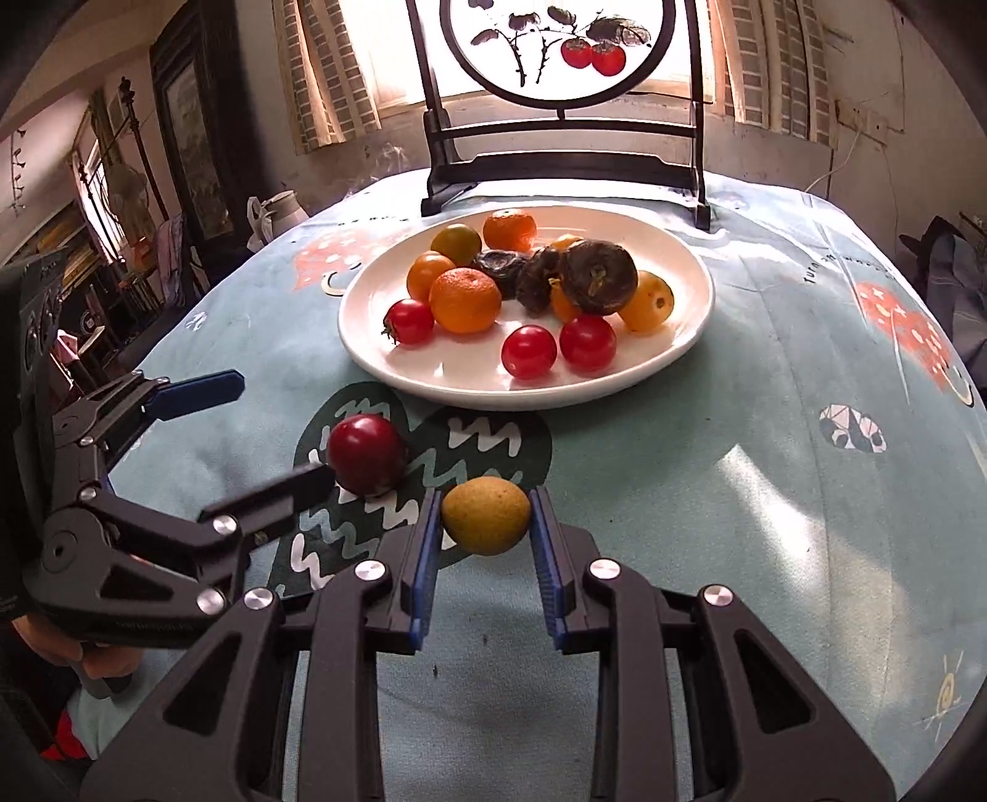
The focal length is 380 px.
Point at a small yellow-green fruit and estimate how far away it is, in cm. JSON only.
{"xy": [485, 514], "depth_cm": 10.6}
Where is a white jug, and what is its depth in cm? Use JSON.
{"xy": [274, 213], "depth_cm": 85.6}
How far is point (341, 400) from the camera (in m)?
0.228
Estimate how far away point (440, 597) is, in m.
0.140
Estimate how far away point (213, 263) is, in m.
1.411
